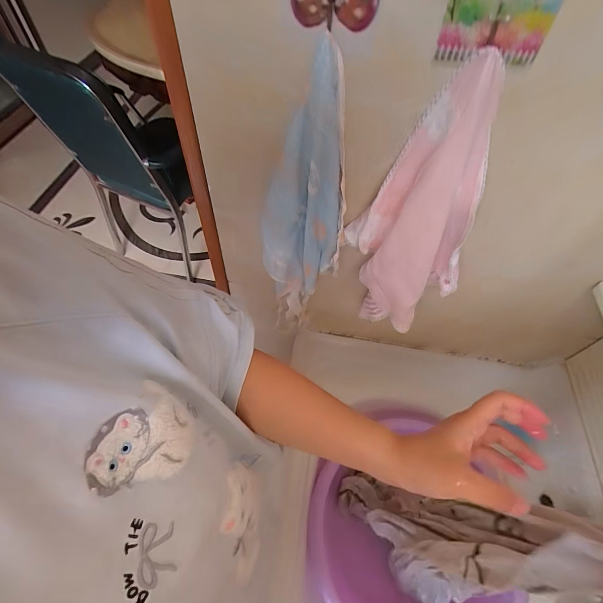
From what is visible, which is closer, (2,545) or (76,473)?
(2,545)

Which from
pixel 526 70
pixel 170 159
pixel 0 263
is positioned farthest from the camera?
pixel 170 159

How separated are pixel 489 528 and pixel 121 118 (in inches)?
46.42

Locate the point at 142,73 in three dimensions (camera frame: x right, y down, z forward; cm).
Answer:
(-57.8, -82.9, 124.2)

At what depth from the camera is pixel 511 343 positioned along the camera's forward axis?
59.7cm

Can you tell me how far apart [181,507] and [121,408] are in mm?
80

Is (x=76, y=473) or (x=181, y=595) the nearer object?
(x=76, y=473)

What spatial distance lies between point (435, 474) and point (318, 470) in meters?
0.313

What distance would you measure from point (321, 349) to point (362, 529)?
318 mm

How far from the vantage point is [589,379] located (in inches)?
22.00

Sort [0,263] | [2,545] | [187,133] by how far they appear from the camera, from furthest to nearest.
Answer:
[187,133] > [0,263] > [2,545]

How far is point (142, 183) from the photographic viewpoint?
1252 millimetres

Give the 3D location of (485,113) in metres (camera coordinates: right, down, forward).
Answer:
(0.153, -0.155, 0.283)

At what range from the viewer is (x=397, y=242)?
0.377 metres

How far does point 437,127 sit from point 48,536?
380 mm

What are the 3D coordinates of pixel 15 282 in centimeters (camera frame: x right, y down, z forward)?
(-14.5, -1.0, 17.4)

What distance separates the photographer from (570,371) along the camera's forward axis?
0.600 m

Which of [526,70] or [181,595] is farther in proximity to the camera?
[526,70]

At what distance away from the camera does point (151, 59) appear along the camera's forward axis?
1156 millimetres

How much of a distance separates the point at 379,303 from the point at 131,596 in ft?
1.257

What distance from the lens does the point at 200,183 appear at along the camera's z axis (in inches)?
16.56

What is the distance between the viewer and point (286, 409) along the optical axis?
0.316 m

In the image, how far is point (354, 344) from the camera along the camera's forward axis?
26.10 inches
